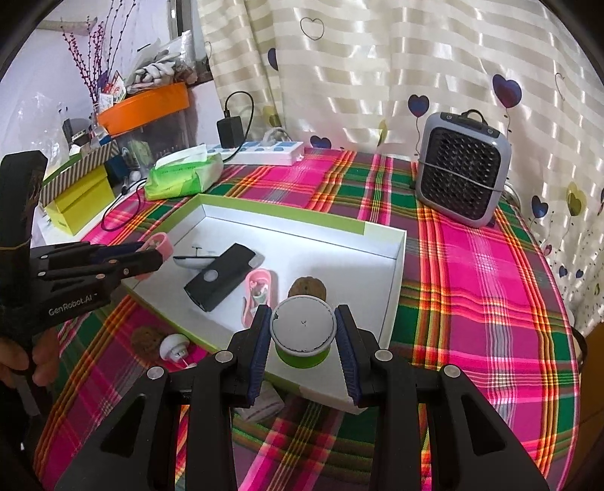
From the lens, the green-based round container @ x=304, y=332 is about 10.9 cm away.
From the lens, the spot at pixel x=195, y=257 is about 19.6 cm away.
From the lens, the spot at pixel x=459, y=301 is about 16.8 cm away.
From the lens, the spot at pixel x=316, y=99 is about 38.1 cm away.
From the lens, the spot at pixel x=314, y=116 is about 41.5 cm away.
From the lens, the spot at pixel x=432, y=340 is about 14.8 cm away.
